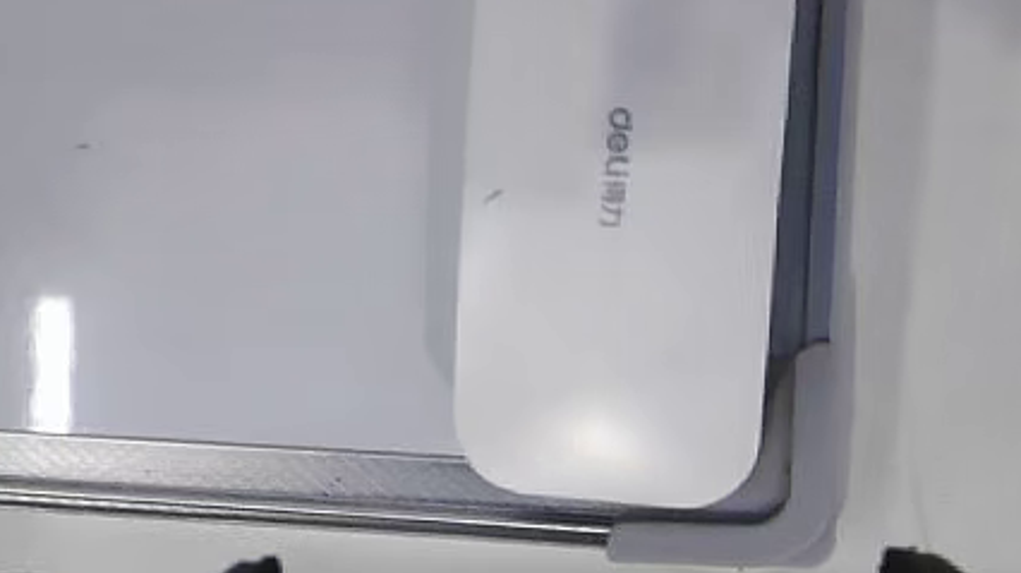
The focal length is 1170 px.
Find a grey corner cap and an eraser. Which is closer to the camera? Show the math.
Grey corner cap: pixel (775, 531), depth ≈ 24.4 cm
Eraser: pixel (629, 176), depth ≈ 22.1 cm
Comparison: 22.1 < 24.4
Answer: eraser
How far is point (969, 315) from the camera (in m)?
0.254
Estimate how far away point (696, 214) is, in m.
0.220
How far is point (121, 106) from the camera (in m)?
0.275
